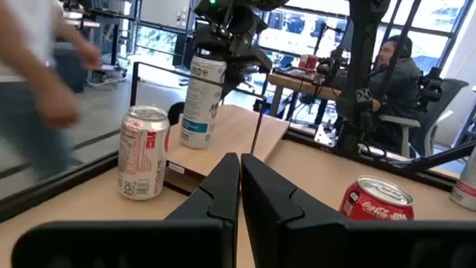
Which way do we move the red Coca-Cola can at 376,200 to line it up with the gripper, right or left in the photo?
Left.
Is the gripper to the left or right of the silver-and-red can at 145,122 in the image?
Right.
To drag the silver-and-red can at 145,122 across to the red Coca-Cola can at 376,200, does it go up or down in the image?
Down.
